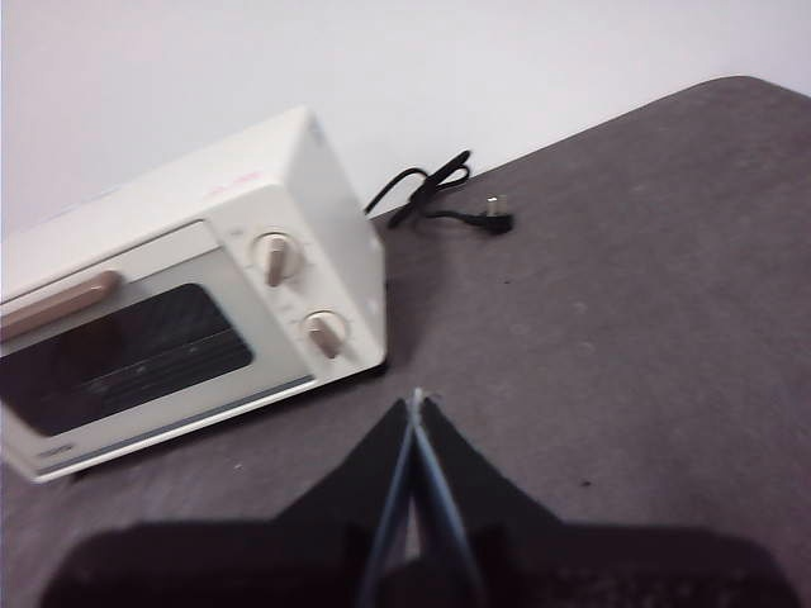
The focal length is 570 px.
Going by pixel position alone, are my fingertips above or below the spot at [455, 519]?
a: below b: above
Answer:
b: above
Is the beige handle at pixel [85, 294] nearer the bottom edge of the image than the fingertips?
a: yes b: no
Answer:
b: no
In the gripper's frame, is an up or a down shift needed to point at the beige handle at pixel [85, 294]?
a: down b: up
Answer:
a: down
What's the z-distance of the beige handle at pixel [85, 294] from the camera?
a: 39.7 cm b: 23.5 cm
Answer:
a: 39.7 cm
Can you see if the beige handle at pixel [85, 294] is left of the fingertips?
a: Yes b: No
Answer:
a: Yes
